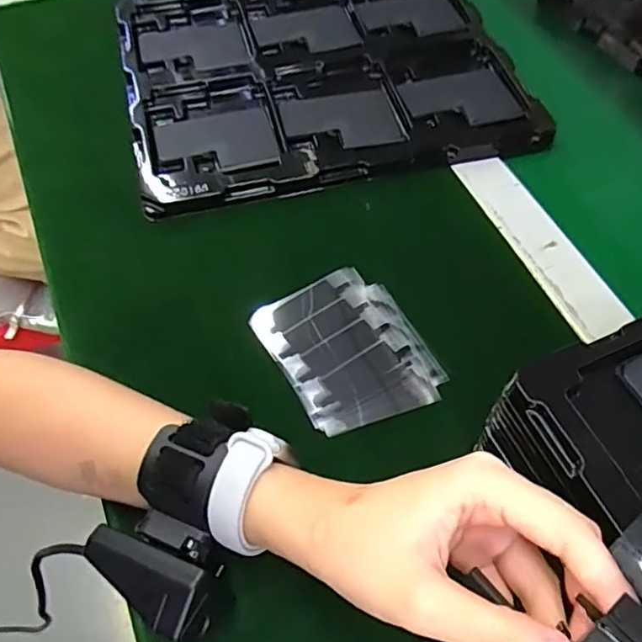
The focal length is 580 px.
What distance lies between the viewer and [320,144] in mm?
489

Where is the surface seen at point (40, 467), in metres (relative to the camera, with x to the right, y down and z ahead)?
(-0.139, 0.076, 0.301)

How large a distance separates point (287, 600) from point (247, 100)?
16.49 inches

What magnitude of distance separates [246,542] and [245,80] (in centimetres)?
42.3

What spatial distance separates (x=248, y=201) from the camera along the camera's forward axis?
1.503 feet

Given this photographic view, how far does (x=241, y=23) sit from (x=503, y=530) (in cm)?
55.2

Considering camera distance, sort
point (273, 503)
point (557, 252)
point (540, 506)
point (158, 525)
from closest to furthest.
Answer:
1. point (540, 506)
2. point (273, 503)
3. point (158, 525)
4. point (557, 252)

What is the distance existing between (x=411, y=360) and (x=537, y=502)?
0.589 feet

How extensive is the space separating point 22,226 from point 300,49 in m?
0.528

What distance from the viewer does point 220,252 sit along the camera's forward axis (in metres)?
0.434

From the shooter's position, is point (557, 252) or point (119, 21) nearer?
point (557, 252)

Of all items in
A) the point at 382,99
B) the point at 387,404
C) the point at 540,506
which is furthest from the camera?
the point at 382,99

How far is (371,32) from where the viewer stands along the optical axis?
0.586m

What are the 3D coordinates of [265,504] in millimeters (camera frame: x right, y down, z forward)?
(-22, 77, 238)

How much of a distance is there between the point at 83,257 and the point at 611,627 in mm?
405

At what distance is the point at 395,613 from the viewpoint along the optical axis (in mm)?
190

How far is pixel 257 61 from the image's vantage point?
562 millimetres

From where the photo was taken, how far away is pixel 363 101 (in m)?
0.519

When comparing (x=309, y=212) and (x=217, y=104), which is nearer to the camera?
(x=309, y=212)

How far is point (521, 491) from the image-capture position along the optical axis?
193 mm

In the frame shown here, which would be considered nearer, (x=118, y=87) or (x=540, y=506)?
(x=540, y=506)

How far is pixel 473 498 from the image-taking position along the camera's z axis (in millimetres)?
199

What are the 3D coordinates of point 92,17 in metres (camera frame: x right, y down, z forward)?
(-0.210, -0.282, 0.615)
